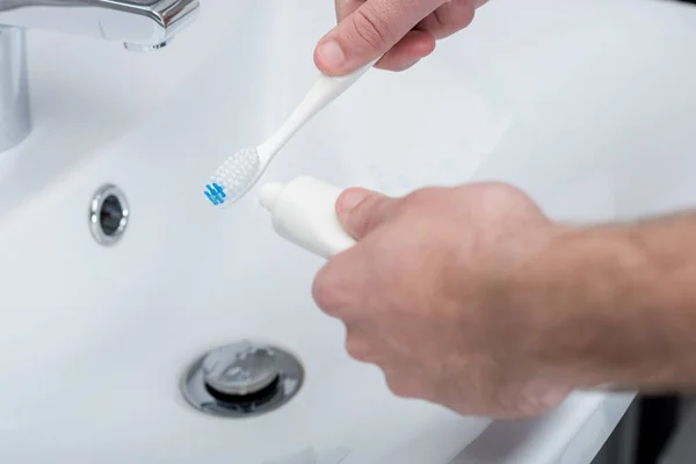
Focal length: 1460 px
Prompt: How far does the toothbrush head extend at its longest?
Response: about 1.3 in

Prompt: Find the depth of the white toothbrush handle.
Response: about 27.7 in

Prompt: Report the depth value at the toothbrush head.
Response: about 26.7 in

Prompt: How long is the drain cover, as best you can tell?
Response: about 2.5 in

